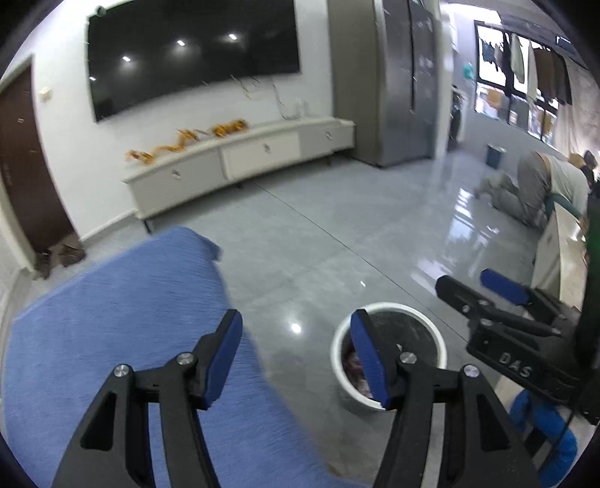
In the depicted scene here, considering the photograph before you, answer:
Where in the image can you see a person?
(533,188)

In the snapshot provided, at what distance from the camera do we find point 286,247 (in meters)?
1.08

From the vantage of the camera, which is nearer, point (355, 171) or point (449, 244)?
point (449, 244)

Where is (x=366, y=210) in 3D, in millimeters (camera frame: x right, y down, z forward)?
(406, -251, 1299)

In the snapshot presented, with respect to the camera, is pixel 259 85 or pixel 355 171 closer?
pixel 259 85

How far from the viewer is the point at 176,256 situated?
34.9 cm

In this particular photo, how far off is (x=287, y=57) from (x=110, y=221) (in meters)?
1.83

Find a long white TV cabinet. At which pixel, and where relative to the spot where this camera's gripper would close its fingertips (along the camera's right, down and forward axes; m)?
(240, 158), offset (-0.374, -0.660, 1.272)

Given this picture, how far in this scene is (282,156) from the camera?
5.144 feet

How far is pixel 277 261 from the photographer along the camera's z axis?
1012 mm

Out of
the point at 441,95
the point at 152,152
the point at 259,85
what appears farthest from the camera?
the point at 441,95

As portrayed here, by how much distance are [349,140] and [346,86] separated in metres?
0.51

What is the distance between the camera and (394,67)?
1.23 metres

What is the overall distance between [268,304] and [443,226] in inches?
41.77

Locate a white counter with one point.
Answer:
(559, 255)

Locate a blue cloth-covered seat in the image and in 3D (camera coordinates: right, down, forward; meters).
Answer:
(113, 319), at (-0.271, 0.098, 0.248)

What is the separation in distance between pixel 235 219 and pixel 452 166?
2330mm

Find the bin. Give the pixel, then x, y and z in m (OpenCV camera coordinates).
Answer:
(338, 345), at (0.081, 0.184, 0.424)

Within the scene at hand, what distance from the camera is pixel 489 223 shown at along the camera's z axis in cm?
115.0

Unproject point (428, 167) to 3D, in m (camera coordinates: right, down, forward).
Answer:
(1.298, -0.841, 1.899)

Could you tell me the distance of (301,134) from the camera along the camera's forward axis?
1.55 m

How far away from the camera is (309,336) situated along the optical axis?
0.72m
